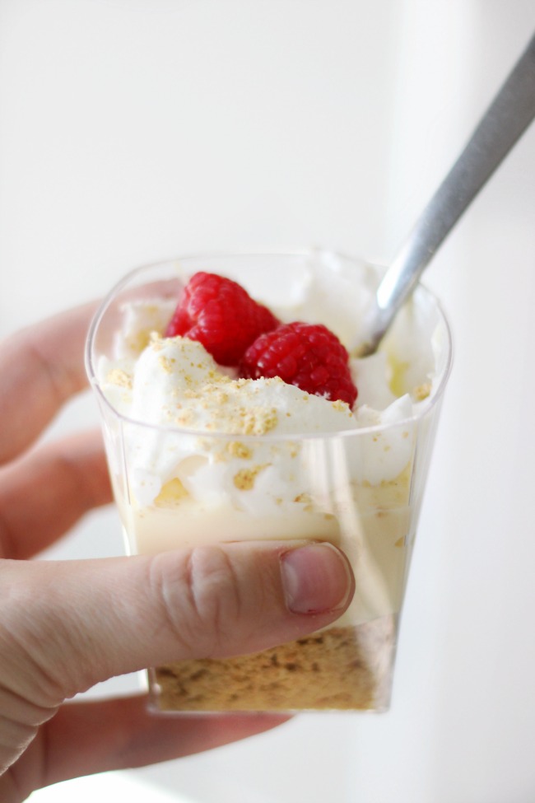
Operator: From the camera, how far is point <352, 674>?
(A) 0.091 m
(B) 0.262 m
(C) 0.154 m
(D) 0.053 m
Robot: B
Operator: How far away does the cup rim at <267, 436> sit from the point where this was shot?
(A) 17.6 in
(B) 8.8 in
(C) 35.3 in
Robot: B
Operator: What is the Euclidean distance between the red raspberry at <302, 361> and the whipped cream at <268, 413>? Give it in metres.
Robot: 0.019 m
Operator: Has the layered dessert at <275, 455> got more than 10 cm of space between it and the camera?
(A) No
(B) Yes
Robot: B
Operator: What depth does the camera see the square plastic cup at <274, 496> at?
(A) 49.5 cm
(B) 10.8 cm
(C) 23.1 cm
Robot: C
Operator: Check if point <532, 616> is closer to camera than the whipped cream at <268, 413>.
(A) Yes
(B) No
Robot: B
